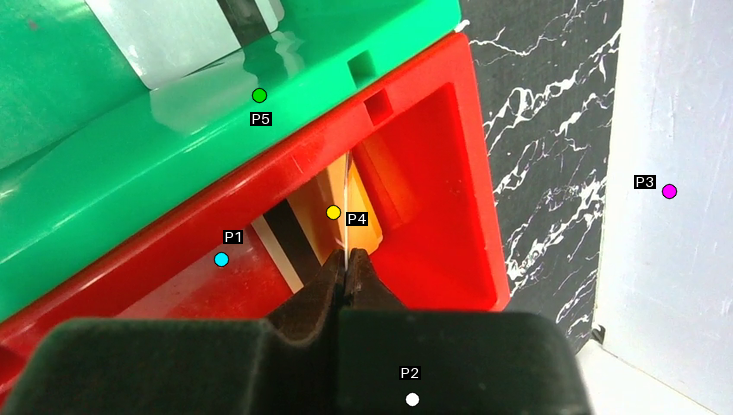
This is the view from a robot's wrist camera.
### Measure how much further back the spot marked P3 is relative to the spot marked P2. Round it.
33 cm behind.

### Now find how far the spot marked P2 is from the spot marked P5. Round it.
I get 7 cm.

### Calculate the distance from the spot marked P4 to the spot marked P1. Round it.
5 cm or so.

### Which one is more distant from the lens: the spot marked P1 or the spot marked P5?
The more distant is the spot marked P1.

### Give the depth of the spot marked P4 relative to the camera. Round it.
Maybe 18 cm.

